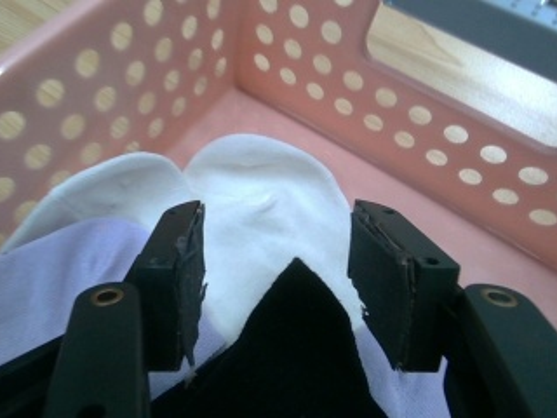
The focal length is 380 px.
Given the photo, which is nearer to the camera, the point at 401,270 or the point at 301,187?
the point at 401,270

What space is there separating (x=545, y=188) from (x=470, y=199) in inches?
1.07

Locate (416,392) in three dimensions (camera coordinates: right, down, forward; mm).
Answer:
(47, 63, 134)

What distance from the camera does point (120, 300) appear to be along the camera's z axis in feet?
0.21

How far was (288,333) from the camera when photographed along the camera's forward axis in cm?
12.5

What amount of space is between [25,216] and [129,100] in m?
0.06

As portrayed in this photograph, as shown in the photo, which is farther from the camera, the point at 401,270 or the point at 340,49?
the point at 340,49

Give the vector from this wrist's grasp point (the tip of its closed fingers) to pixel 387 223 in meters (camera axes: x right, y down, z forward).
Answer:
(0.027, -0.005, -0.022)

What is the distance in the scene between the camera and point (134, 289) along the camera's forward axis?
6.8 centimetres

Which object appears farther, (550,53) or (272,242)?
(272,242)

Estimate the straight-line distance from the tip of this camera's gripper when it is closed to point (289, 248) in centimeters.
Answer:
4.5

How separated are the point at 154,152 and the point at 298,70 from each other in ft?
0.24

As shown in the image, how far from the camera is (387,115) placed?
0.16 m

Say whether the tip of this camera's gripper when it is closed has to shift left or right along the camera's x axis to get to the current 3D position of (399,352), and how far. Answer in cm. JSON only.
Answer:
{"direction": "right", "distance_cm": 2.6}

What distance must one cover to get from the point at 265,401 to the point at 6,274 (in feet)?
0.30

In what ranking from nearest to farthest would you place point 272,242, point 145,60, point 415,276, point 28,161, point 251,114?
point 415,276
point 28,161
point 145,60
point 272,242
point 251,114

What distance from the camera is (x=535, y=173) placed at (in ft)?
0.47

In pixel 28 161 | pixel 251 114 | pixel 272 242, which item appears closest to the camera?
pixel 28 161

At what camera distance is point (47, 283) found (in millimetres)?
122

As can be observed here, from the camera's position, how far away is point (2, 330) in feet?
0.36

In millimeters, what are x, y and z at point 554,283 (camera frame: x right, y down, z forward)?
(113, 31, 166)

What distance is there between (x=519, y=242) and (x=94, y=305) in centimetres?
17.0

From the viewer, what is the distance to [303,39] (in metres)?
0.16

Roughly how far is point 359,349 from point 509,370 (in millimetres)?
89

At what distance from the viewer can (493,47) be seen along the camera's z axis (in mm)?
123

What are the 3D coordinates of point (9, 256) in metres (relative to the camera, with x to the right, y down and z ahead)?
(-0.088, 0.016, 0.115)

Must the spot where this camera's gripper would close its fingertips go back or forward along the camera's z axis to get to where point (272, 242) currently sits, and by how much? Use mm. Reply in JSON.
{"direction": "forward", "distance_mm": 44}
